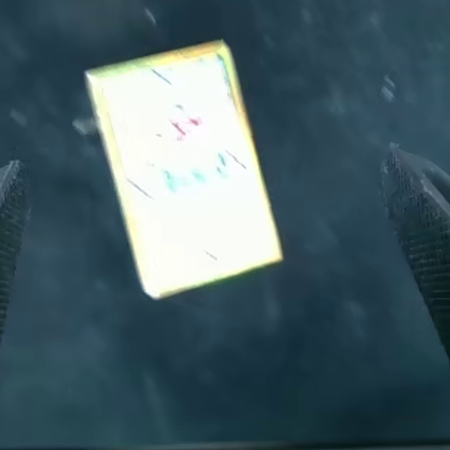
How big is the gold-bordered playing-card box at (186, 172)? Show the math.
Physical size ≈ 9.9 cm
Edge pixels: (155, 56), (216, 281)
Size in pixels = √((216 − 155)² + (281 − 56)²) = 233 px
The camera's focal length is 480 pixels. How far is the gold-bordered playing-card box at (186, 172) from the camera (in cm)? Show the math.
Distance from the camera = focal length × physical size / size in pixels = 480 × 9.9 / 233 = 20.4 cm
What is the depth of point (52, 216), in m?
0.21
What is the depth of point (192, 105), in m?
0.20
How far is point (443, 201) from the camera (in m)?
0.10
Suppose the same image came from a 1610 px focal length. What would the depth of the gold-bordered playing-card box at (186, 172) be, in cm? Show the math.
Distance from the camera = focal length × physical size / size in pixels = 1610 × 9.9 / 233 = 68.4 cm
